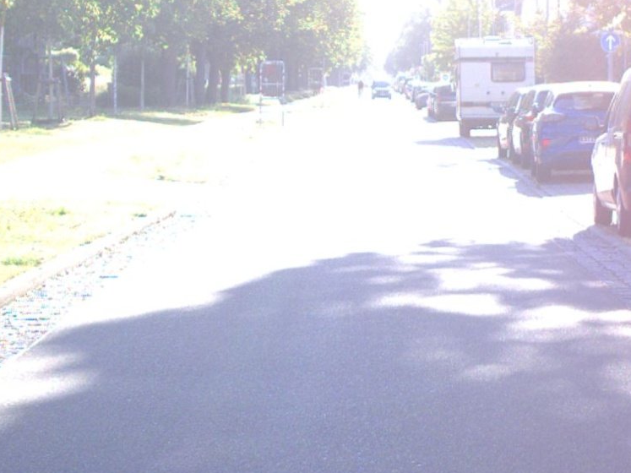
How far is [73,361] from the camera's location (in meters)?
16.4

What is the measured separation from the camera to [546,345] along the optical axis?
678 inches

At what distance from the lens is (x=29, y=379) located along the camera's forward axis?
15401 mm

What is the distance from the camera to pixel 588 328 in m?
18.6

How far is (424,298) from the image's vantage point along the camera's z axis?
2058 cm

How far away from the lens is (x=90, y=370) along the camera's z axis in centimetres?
1583

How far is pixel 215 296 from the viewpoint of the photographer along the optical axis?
20.9 meters

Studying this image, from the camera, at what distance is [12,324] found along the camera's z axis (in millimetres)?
18949

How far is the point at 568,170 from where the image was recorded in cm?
4482
